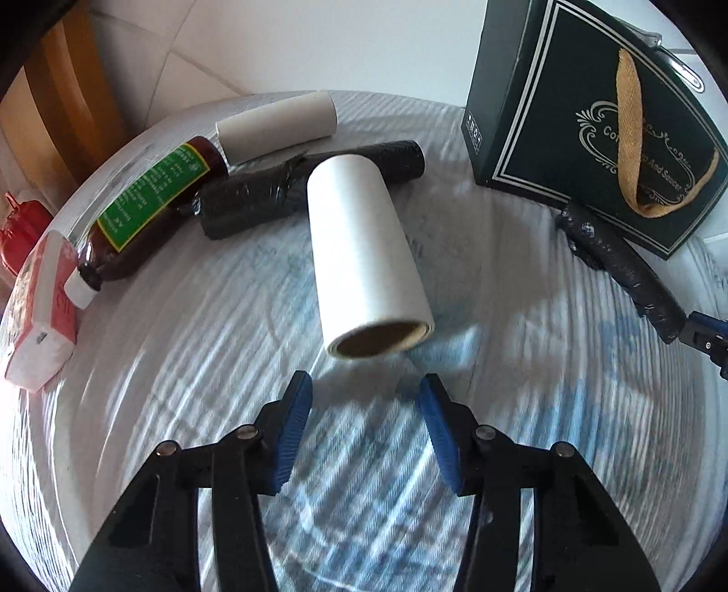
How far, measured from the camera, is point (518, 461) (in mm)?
62

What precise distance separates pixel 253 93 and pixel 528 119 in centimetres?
36.6

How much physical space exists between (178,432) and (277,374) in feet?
0.223

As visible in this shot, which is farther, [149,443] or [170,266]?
[170,266]

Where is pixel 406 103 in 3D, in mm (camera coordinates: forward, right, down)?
(279, 54, -256)

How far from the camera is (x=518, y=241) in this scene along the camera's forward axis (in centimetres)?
17.6

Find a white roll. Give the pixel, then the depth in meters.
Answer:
(368, 259), 0.103 meters

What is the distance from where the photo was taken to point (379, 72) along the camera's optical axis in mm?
254

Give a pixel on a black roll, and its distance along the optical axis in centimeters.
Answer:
(255, 195), 15.3 centimeters

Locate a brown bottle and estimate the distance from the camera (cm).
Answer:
(150,210), 14.4 cm

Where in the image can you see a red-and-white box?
(38, 313)

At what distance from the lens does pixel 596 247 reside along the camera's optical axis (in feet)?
0.497

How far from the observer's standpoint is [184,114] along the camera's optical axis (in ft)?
1.015

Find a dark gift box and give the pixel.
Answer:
(587,119)

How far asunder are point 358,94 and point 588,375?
1.274ft

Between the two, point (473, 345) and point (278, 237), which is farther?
point (278, 237)

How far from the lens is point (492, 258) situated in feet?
0.549

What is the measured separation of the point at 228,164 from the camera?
0.214 m

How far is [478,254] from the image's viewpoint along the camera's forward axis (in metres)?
0.169

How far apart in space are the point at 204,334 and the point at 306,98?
0.211m

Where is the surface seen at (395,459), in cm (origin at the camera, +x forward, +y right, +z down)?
(11.6, 1.5, 7.0)

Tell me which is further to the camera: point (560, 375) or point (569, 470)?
point (560, 375)

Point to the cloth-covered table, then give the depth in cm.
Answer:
(181, 364), 13.3 cm
